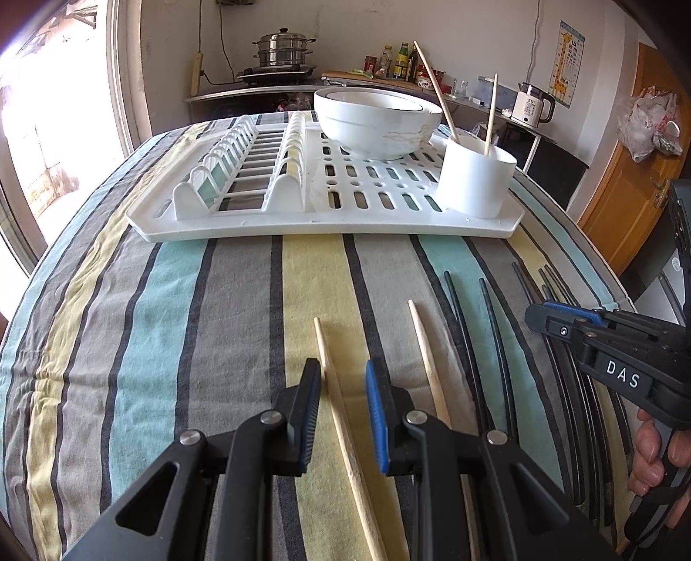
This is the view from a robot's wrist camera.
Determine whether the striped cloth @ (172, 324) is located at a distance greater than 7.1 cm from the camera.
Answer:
yes
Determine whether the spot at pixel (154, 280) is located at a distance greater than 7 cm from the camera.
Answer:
yes
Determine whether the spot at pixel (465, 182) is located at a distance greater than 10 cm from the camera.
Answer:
yes
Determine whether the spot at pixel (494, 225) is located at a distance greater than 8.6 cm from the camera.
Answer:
yes
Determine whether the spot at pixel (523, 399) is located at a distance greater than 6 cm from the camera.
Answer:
yes
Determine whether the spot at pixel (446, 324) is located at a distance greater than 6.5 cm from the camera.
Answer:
yes
